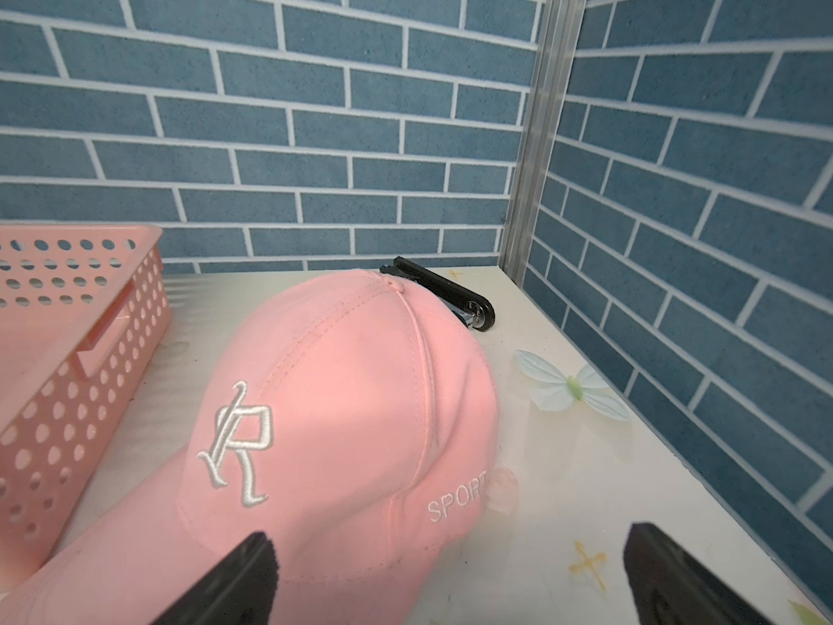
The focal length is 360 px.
Prompt: What's the camera's distance to the pink cap?
A: 0.156 m
B: 0.069 m
C: 0.103 m
D: 0.045 m
Response: A: 0.156 m

Prompt: The brim at (x=134, y=563), left or right of the fingertips, and how much?
A: 0.155 m left
B: 0.155 m right
Response: A: 0.155 m left

Prompt: Give the along-axis distance from the fingertip plane to the brim at (x=134, y=563).
A: 0.032 m
B: 0.050 m
C: 0.079 m
Response: B: 0.050 m

Prompt: Up-down offset from the TCP line to the brim at (x=134, y=563), per the wrist camera?
A: 0.088 m down
B: 0.088 m up
Response: A: 0.088 m down

Prompt: How far must I translate sideways so my jaws align with the pink cap?
A: 0.046 m left
B: 0.046 m right
Response: A: 0.046 m left

